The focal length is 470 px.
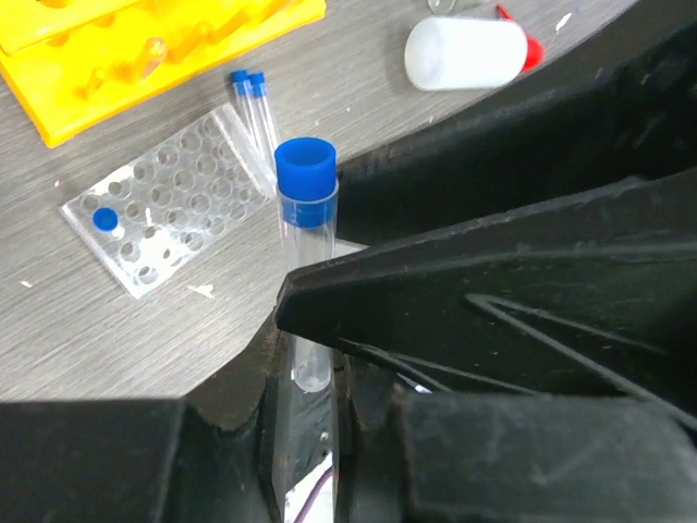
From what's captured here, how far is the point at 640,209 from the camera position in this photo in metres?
0.073

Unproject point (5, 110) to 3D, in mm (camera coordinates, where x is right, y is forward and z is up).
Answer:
(-215, 278, 95)

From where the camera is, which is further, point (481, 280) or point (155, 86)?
point (155, 86)

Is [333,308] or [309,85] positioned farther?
[309,85]

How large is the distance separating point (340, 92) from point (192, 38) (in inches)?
5.34

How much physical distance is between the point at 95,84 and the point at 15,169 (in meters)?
0.075

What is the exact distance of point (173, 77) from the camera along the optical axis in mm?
318

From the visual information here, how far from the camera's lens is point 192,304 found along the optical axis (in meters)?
0.360

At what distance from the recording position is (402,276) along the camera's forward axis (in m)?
0.080

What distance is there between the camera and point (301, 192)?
9.7cm

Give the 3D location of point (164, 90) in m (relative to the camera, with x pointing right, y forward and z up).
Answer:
(-0.132, 0.328, 0.122)

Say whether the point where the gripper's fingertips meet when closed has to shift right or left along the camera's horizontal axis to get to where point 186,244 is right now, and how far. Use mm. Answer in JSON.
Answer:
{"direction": "left", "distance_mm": 108}

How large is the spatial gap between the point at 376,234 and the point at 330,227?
0.018 m

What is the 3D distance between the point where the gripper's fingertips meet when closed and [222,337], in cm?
24.9

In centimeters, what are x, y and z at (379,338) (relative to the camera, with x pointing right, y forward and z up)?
(0.6, 9.1, -1.5)

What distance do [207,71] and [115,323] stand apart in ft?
0.648

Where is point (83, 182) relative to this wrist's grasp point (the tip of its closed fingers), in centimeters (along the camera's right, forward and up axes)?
(-16.8, 15.9, 7.3)

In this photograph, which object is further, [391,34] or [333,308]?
[391,34]

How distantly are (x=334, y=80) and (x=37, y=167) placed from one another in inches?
9.42

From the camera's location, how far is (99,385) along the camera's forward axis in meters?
0.329

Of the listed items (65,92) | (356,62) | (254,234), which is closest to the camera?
(65,92)

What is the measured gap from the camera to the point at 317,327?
9.1 cm

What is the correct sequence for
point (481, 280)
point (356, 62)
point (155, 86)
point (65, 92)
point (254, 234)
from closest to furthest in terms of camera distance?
point (481, 280), point (65, 92), point (155, 86), point (254, 234), point (356, 62)

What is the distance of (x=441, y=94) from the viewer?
46.9cm

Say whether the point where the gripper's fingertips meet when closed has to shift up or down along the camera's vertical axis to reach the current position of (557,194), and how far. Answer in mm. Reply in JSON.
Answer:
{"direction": "up", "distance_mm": 35}

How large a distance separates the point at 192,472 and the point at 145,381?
0.355m

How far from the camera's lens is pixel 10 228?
287mm
